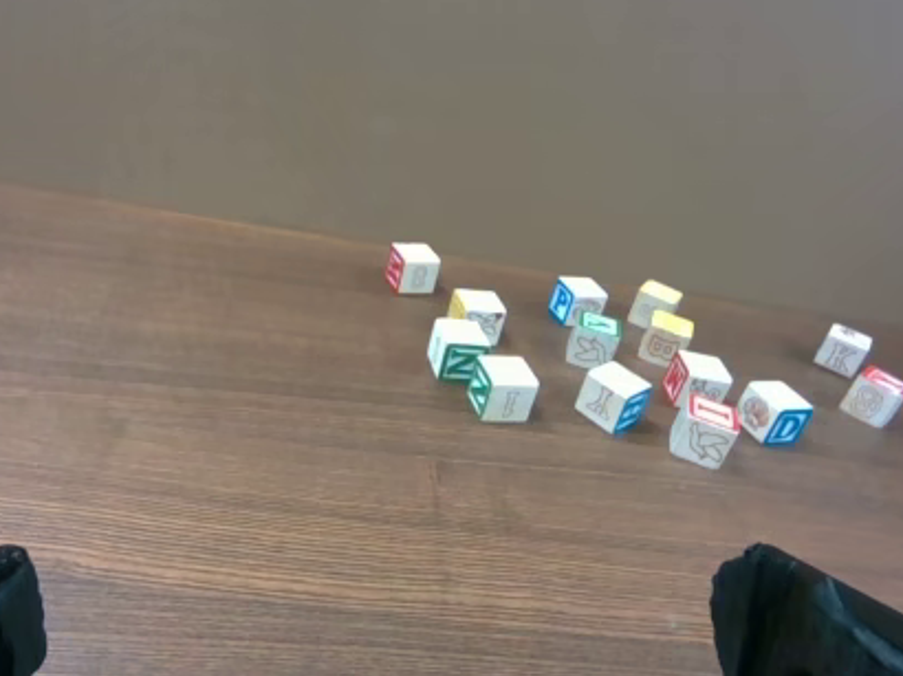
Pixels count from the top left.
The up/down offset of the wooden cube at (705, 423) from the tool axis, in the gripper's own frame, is 6 inches down.
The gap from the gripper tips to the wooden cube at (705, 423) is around 15 inches.
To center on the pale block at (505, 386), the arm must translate right.
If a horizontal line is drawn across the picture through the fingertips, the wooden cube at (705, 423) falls above it.
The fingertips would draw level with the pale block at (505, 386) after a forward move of 11 inches.
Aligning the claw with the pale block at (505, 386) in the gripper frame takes 3 inches right and 6 inches down.
